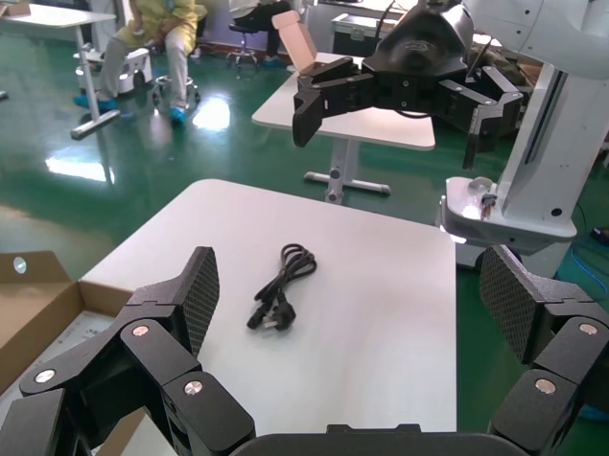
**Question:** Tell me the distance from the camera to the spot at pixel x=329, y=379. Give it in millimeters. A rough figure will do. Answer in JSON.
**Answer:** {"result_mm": 554}

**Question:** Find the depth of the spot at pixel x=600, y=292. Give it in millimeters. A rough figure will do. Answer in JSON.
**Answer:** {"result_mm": 1971}

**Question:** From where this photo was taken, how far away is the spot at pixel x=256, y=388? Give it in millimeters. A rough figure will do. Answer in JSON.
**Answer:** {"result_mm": 539}

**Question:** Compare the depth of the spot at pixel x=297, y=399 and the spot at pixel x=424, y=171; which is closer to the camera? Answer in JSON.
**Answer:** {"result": "spot at pixel x=297, y=399"}

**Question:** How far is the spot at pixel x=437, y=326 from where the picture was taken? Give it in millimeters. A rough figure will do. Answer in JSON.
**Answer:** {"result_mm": 645}

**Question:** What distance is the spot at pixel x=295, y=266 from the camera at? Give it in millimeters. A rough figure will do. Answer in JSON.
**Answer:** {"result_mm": 721}

